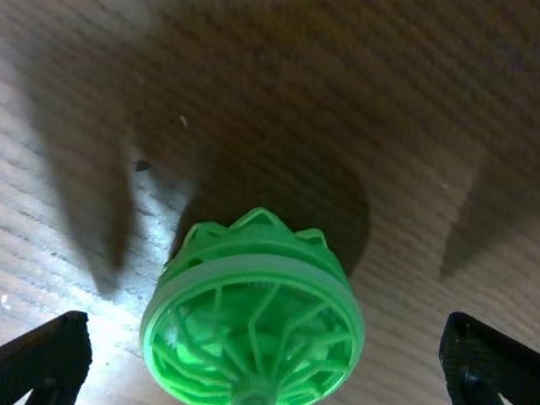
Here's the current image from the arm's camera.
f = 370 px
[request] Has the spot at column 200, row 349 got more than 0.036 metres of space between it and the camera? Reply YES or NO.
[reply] YES.
